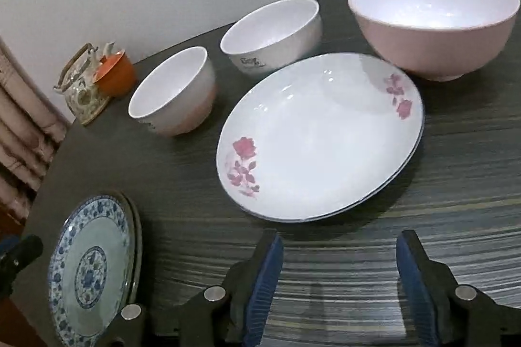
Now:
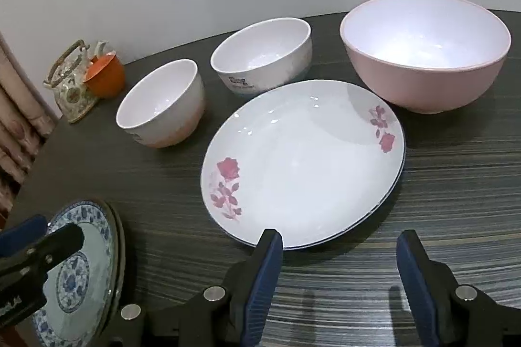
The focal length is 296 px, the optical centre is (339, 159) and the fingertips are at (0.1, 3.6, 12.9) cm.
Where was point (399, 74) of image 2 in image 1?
[411, 37]
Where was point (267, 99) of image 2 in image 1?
[280, 77]
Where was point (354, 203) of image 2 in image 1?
[372, 172]
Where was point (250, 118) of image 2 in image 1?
[264, 96]
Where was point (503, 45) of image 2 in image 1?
[513, 4]
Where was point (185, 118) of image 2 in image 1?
[198, 102]
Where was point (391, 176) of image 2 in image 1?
[409, 143]
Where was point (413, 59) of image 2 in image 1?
[423, 22]
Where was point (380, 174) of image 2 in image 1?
[398, 141]
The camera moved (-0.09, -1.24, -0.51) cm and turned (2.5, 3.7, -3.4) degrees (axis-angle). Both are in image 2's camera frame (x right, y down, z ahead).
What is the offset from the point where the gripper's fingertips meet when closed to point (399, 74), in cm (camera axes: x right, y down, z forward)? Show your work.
In image 1: (411, 37)
Lens distortion: too large to triangulate
Depth by eye ≈ 19.0 cm
Right of the camera ≈ 4.0 cm
Down from the camera ≈ -5.7 cm
From the fingertips = (right, down, depth) - fingertips = (4.0, -5.7, 19.0) - (0.1, 3.6, 12.9) = (3.9, -9.3, 6.1) cm
Between the fingers? no
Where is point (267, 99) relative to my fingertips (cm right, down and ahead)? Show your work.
In image 1: (280, 77)
Lens distortion: too large to triangulate
Depth by eye ≈ 26.9 cm
Right of the camera ≈ -6.9 cm
Down from the camera ≈ -5.6 cm
From the fingertips = (right, down, depth) - fingertips = (-6.9, -5.6, 26.9) - (0.1, 3.6, 12.9) = (-7.0, -9.2, 14.0) cm
Between the fingers? no
